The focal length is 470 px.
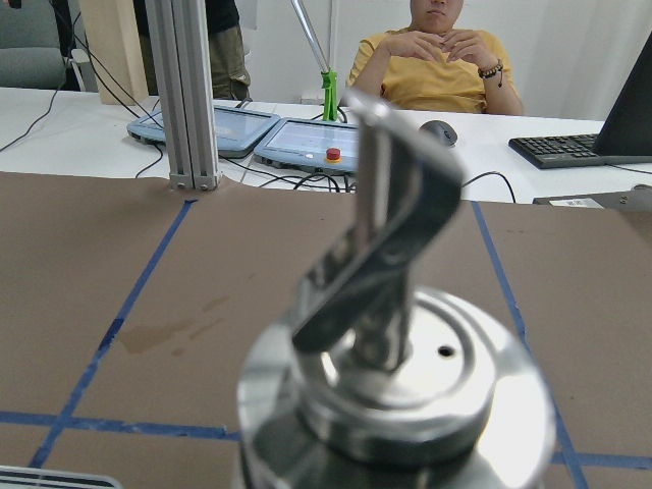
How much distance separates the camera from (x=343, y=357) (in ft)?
0.508

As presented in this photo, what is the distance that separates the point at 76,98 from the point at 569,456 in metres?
1.391

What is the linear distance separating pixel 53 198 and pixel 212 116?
249 mm

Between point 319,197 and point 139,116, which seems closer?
point 319,197

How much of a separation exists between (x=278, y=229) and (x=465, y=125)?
80.6 cm

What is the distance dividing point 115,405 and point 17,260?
259mm

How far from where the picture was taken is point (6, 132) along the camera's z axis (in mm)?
1076

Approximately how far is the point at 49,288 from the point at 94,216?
14.4 centimetres

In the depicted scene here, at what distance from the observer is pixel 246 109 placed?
1.209 metres

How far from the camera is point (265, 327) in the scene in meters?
0.458

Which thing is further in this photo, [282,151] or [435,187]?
[282,151]

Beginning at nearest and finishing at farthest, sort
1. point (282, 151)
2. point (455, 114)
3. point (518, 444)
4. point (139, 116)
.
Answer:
point (518, 444), point (282, 151), point (139, 116), point (455, 114)

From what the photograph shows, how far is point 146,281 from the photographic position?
19.94 inches

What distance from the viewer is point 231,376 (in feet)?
1.337

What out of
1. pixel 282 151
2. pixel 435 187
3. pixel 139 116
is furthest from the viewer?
pixel 139 116

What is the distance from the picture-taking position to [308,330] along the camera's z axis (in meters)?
0.144

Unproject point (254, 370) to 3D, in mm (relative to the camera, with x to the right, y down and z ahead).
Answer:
(-28, 48, 177)

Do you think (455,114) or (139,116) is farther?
(455,114)

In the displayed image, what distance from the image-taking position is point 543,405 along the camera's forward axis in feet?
0.517

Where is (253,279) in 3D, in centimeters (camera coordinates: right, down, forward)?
(-8.1, 4.0, 51.8)

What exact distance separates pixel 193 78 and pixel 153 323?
30.4 centimetres

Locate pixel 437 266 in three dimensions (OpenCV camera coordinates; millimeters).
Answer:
(129, 27, 551)

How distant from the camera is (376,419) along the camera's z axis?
13.9 centimetres
